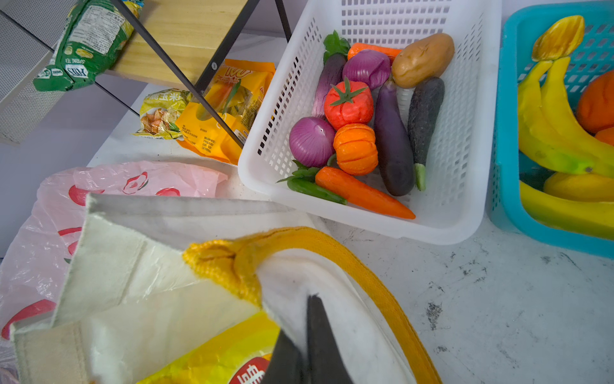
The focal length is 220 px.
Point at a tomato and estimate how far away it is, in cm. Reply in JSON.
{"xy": [348, 104], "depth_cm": 31.0}
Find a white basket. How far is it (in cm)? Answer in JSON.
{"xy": [389, 23], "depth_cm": 36.4}
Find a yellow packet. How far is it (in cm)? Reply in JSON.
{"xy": [235, 91], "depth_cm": 35.7}
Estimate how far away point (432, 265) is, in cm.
27.5
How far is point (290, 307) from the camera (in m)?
0.076
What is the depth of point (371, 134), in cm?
28.6
